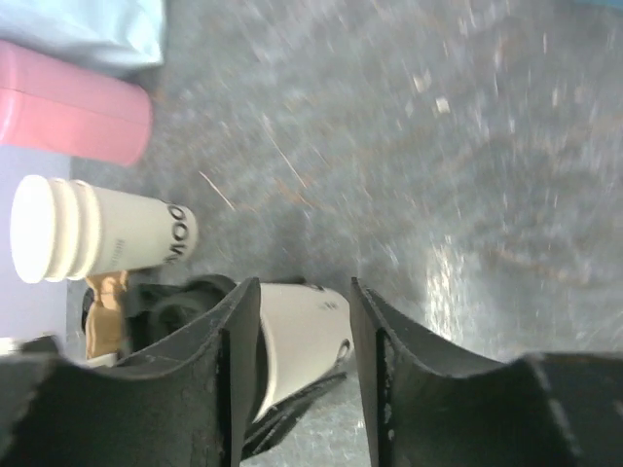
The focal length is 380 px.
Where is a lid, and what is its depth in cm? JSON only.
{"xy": [33, 213], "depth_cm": 30.5}
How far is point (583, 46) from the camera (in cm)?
20.5
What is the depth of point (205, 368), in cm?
7.4
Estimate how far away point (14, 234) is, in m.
0.333
